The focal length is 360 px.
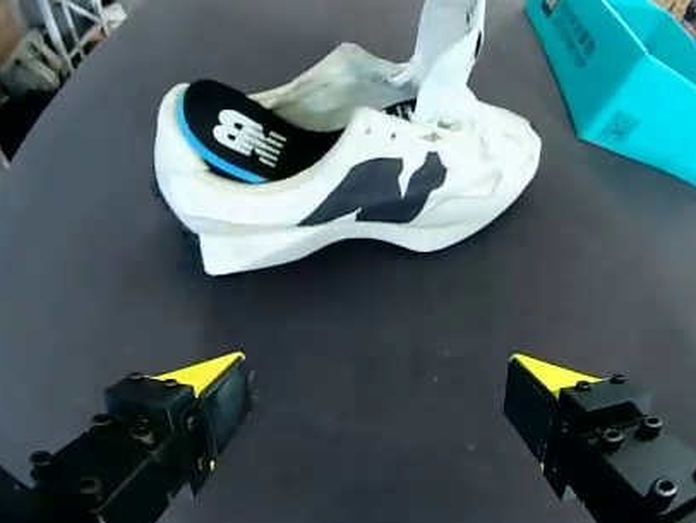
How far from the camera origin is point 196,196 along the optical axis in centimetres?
17.9

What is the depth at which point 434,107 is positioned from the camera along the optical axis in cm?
17.2

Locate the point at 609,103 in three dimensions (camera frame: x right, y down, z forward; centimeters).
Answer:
(27.5, -16.3, 28.1)

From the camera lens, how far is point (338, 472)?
0.201 meters

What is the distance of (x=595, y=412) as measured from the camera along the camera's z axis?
0.061 meters

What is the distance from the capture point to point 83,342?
0.213 metres

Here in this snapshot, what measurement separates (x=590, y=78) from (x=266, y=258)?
1.303ft

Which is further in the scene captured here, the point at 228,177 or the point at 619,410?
the point at 228,177

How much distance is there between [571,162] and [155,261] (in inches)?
15.94

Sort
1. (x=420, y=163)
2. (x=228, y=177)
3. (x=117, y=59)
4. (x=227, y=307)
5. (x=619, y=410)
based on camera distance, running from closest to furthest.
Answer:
1. (x=619, y=410)
2. (x=228, y=177)
3. (x=420, y=163)
4. (x=227, y=307)
5. (x=117, y=59)

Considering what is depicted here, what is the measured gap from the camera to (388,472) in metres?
0.203

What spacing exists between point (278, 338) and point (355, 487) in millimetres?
110

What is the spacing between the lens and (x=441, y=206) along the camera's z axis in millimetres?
233

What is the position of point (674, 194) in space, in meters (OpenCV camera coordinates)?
(0.432, -0.078, 0.327)

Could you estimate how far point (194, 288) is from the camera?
0.239 meters

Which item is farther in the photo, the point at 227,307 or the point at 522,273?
the point at 522,273

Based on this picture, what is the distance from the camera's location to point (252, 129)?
189mm

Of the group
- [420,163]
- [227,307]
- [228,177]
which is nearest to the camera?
[228,177]

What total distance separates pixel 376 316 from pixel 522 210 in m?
0.163

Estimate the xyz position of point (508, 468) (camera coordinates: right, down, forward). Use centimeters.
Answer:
(10.7, 14.8, 20.4)

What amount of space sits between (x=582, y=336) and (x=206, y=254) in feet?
0.956

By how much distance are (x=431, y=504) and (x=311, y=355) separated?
5.12 inches

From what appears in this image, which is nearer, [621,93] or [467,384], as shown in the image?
[467,384]
